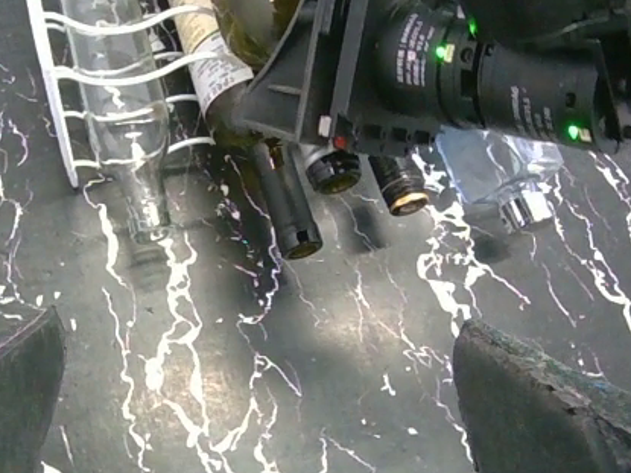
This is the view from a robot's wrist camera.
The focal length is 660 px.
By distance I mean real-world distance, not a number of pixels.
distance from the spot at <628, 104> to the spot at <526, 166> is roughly 23 cm
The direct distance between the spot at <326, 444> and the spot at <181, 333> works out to 12 cm.
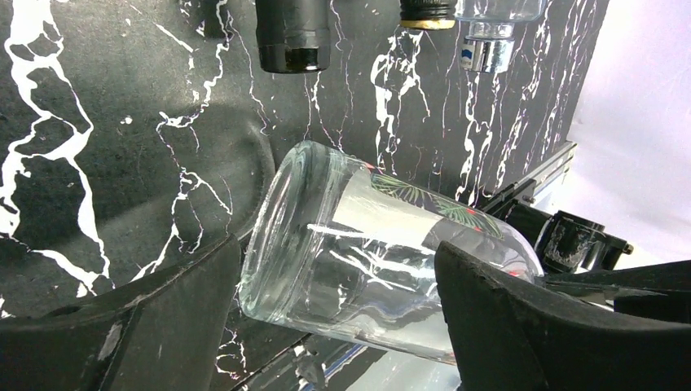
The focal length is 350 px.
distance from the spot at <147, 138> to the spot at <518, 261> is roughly 20 cm
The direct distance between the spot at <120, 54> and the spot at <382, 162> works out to 20 cm.
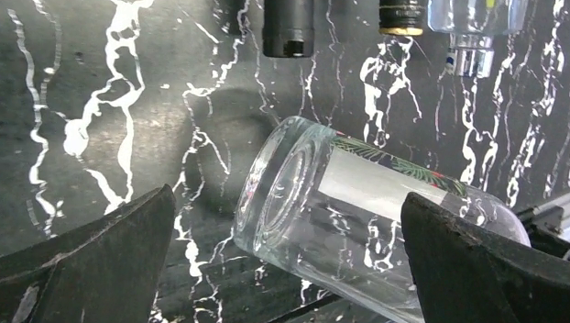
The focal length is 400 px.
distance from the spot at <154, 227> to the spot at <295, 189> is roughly 9 cm
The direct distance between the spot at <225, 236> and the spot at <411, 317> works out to 14 cm.
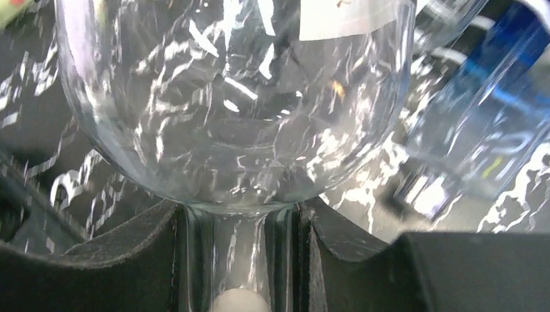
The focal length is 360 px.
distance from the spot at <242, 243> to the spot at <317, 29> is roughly 6 cm
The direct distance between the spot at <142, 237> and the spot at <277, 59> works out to 5 cm.
